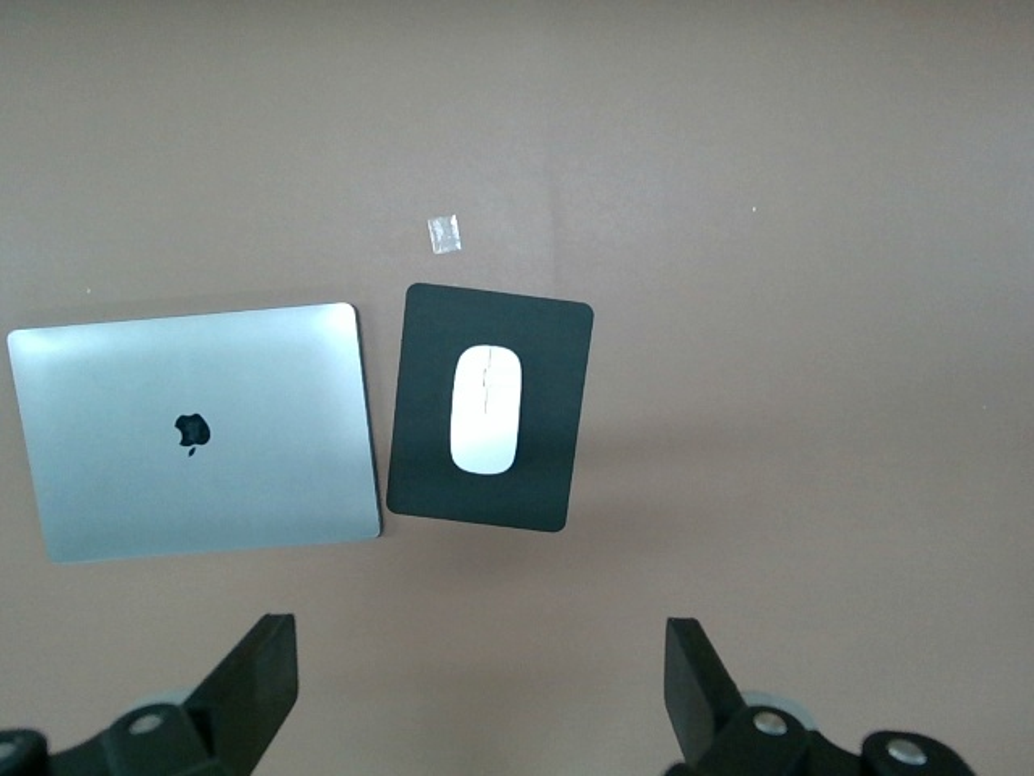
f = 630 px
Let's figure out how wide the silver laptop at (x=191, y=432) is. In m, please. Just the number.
0.208
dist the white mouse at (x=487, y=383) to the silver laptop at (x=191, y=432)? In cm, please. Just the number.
26.3
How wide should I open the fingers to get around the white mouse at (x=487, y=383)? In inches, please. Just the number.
2.3
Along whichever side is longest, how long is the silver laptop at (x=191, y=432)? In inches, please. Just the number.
11.9
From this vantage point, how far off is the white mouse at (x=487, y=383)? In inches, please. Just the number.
21.6
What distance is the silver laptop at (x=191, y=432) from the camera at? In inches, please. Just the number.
21.5
